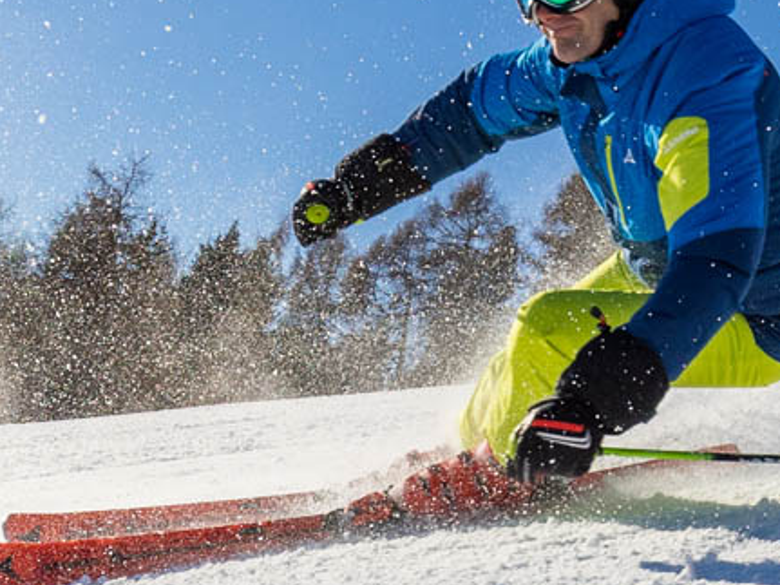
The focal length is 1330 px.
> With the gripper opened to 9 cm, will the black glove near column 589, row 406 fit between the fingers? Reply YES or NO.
NO.
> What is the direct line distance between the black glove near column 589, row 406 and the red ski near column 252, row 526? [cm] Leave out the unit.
68
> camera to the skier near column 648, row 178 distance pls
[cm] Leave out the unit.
253
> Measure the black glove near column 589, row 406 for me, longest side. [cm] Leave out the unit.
28
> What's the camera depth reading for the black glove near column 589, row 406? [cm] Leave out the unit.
201
